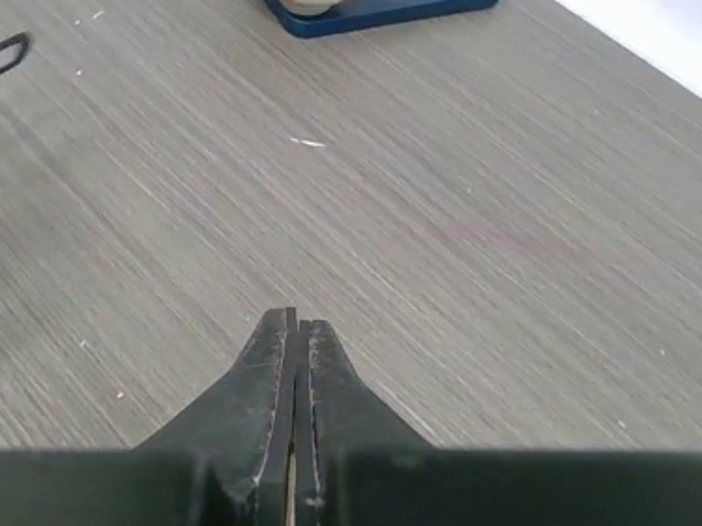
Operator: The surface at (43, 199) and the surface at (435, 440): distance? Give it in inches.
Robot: Roughly 9.9 inches.
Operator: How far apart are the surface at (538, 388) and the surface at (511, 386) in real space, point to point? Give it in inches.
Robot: Roughly 0.6 inches.
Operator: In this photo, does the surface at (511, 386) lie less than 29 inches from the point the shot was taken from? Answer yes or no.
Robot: Yes.
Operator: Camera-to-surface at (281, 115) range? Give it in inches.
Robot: Roughly 19.4 inches.
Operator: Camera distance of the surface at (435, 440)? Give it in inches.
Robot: Roughly 14.7 inches.
